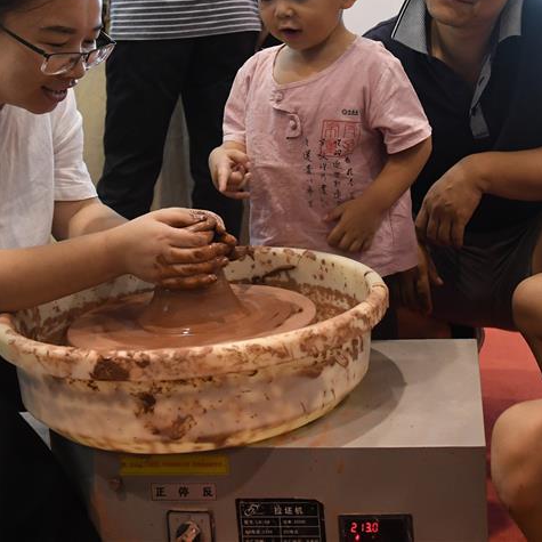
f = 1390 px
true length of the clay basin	41 centimetres
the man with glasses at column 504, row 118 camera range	218 centimetres
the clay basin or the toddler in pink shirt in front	the clay basin
